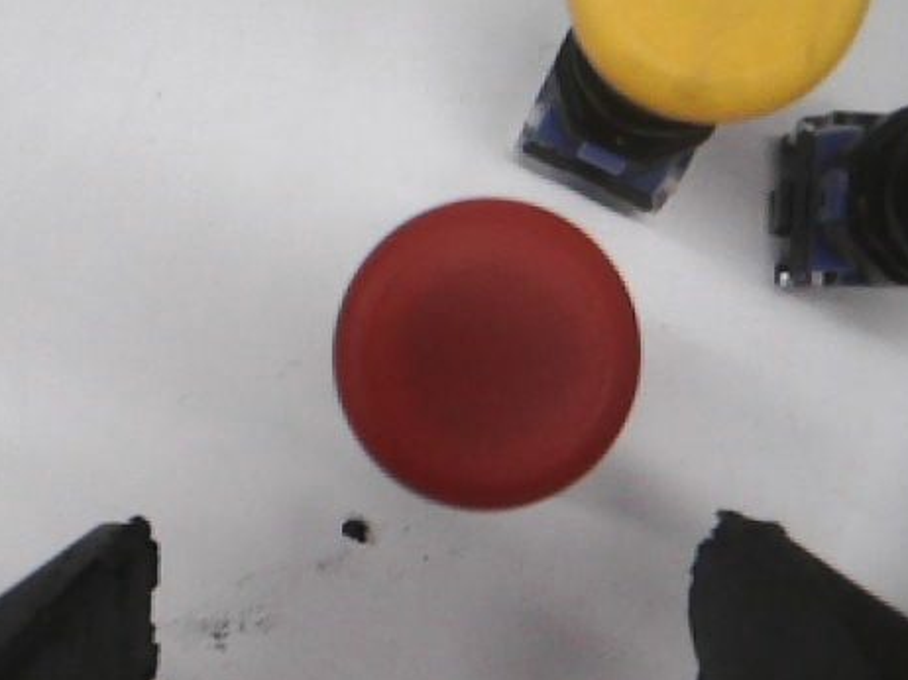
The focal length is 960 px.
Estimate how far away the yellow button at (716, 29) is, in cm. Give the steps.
Actual size: about 3.4 cm
Endpoints: (574, 29), (855, 29)
Size in pixels = 855 - 574 = 281 px
Distance from the camera = focal length * actual size / size in pixels = 960 * 3.4 / 281 = 11.6 cm
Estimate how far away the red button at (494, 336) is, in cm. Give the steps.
Actual size: about 3.8 cm
Endpoints: (418, 490), (555, 216)
Size in pixels = sqrt((555 - 418)^2 + (490 - 216)^2) = 306 px
Distance from the camera = focal length * actual size / size in pixels = 960 * 3.8 / 306 = 11.9 cm
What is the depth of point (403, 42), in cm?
19.6
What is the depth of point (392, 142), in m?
0.196
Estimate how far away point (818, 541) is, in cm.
19.4
